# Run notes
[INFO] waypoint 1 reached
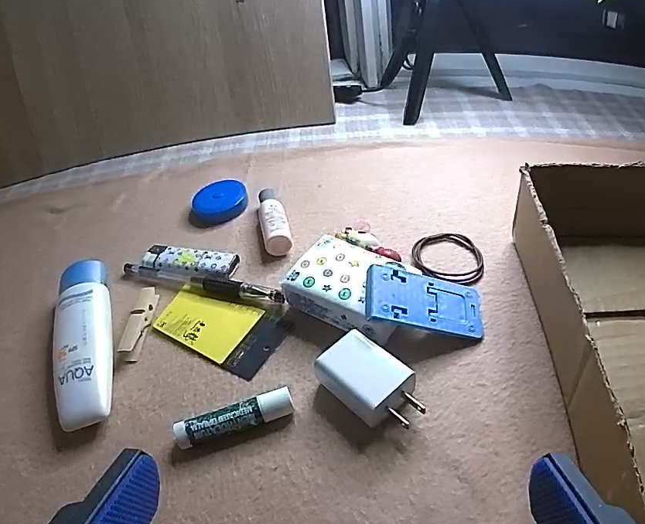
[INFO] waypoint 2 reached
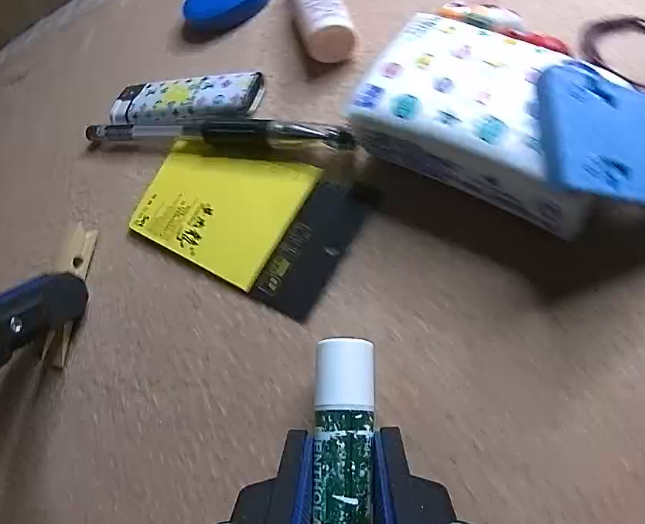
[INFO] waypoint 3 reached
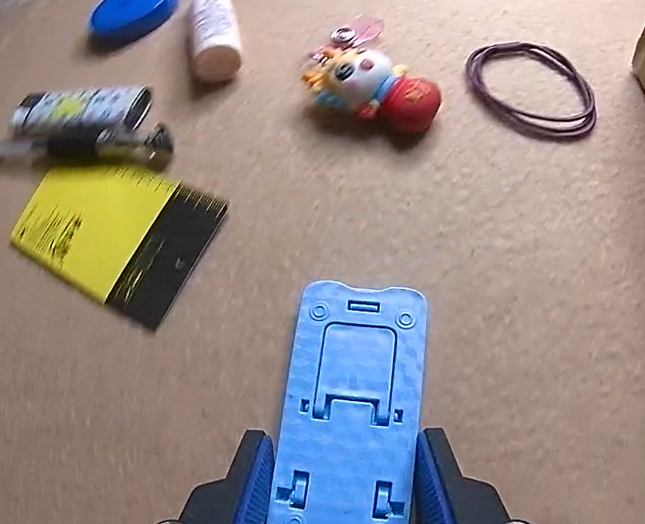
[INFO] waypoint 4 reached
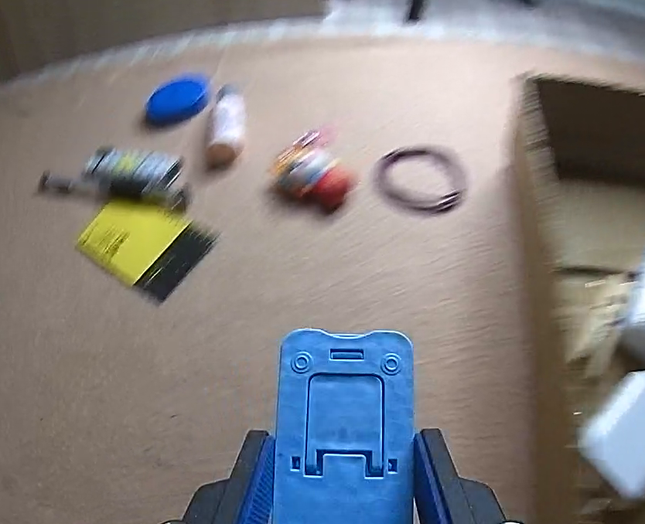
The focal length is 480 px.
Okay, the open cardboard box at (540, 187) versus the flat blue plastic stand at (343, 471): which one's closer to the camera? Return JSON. {"answer": "flat blue plastic stand"}
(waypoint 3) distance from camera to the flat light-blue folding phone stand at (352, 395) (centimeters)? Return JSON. {"answer_cm": 12.2}
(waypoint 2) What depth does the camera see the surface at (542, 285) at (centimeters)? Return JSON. {"answer_cm": 12.6}
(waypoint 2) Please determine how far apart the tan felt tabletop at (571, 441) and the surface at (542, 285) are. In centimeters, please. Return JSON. {"answer_cm": 4.4}
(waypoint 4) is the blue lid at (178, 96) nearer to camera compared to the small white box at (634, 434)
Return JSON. {"answer": false}
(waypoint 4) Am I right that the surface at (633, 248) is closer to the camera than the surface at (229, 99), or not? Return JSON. {"answer": true}
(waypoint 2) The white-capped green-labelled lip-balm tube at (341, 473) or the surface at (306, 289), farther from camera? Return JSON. {"answer": "surface at (306, 289)"}
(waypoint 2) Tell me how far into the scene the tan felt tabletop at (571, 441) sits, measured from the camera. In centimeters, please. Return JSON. {"answer_cm": 10.7}
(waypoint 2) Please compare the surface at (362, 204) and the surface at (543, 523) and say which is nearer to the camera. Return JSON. {"answer": "surface at (543, 523)"}
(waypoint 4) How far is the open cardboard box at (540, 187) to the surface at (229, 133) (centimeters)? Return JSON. {"answer_cm": 19.4}
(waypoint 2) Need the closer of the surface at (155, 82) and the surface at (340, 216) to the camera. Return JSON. {"answer": "surface at (340, 216)"}
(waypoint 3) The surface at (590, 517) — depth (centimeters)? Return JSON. {"answer_cm": 10.3}
